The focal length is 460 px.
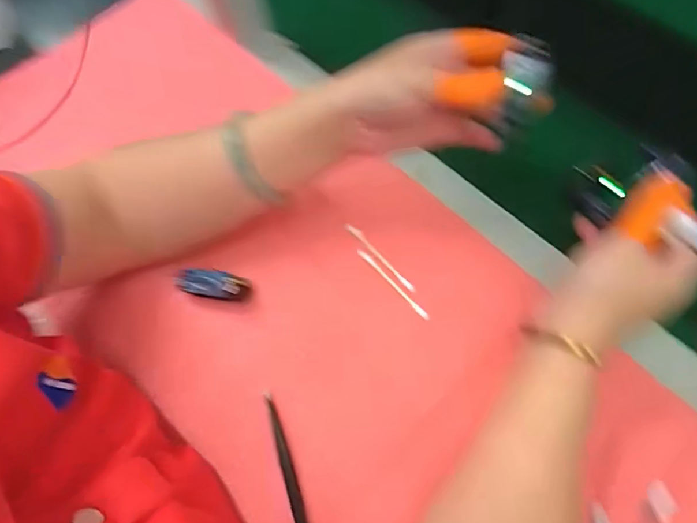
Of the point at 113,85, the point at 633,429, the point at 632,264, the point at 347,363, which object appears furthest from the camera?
the point at 113,85

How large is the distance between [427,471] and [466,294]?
12.5cm

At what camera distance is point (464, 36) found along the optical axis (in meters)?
0.29

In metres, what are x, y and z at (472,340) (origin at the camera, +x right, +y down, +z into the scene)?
(0.088, 0.056, 0.313)

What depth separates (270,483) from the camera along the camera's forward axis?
29.8cm

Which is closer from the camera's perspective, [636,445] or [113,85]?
[636,445]

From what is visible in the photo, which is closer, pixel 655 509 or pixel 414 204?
pixel 655 509

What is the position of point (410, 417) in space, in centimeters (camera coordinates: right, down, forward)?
(4.3, 10.7, 30.5)

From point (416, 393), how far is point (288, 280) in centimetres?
13.1

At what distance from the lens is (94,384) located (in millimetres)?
279

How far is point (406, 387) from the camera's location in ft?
1.04

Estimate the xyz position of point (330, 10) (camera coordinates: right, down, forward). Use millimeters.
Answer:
(-24, -376, 710)

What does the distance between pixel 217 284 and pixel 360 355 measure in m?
0.12

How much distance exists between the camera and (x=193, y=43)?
527 mm

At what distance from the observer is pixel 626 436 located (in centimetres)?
26.8

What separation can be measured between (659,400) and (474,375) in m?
0.12

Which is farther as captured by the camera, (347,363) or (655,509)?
(347,363)

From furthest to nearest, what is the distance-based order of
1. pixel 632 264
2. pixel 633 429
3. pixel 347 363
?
1. pixel 347 363
2. pixel 633 429
3. pixel 632 264

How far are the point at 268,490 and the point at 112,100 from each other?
20.72 inches

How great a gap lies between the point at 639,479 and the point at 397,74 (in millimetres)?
289

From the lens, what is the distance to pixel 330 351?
338 millimetres

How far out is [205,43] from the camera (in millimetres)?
521

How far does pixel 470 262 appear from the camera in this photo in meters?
0.34
